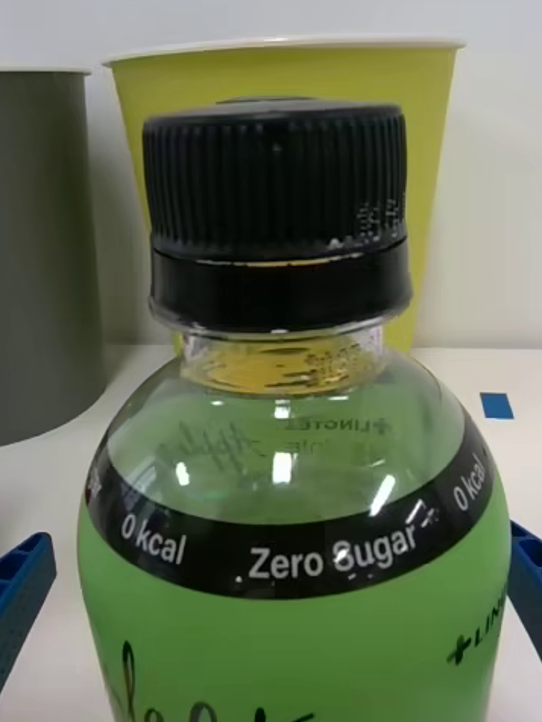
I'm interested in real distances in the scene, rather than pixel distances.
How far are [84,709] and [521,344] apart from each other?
0.420m

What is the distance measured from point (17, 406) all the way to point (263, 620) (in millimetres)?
378

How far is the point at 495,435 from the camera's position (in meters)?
0.384

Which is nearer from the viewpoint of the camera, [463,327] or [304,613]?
[304,613]

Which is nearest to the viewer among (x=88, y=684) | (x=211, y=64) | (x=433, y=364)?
(x=88, y=684)

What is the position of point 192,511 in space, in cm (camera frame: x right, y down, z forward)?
(-0.9, 1.7, 6.5)

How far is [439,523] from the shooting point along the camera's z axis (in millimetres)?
66

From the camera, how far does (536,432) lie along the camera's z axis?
383 mm

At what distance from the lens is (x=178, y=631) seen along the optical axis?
0.064m

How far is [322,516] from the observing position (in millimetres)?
63

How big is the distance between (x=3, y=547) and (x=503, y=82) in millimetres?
434

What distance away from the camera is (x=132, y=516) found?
6.9 cm

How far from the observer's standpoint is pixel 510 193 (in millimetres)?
447

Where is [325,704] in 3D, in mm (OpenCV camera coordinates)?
(6, 37, 63)

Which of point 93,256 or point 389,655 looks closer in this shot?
point 389,655

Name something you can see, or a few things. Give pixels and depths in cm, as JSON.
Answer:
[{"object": "bottle", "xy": [292, 599], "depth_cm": 6.1}]

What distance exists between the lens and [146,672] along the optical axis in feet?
0.225
